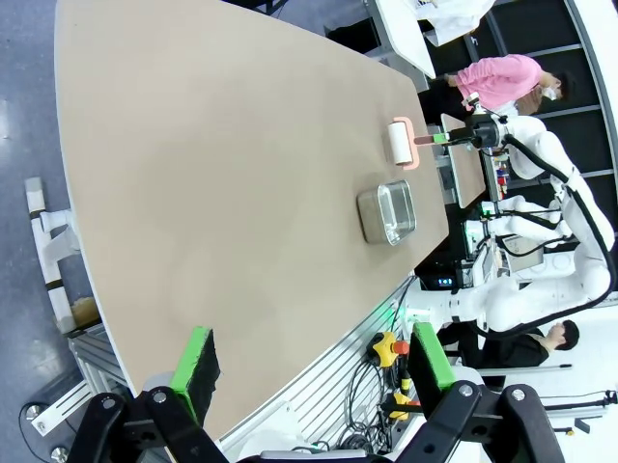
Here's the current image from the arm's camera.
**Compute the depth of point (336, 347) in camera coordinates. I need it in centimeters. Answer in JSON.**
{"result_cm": 83.6}

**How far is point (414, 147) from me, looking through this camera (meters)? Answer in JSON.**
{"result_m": 0.847}

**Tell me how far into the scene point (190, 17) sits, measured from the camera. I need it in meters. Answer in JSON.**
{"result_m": 0.411}

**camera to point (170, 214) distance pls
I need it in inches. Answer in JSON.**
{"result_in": 14.6}

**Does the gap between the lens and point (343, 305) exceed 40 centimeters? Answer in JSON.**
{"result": true}

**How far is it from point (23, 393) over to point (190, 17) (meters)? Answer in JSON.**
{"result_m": 1.199}

